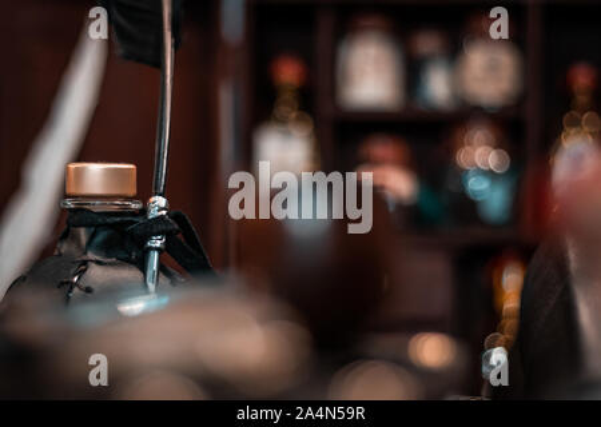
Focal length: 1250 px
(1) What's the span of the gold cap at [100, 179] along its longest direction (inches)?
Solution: approx. 1.2 in
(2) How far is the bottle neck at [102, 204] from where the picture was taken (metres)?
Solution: approx. 0.565 m
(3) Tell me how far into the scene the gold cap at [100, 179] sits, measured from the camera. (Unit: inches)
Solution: approx. 21.7 in
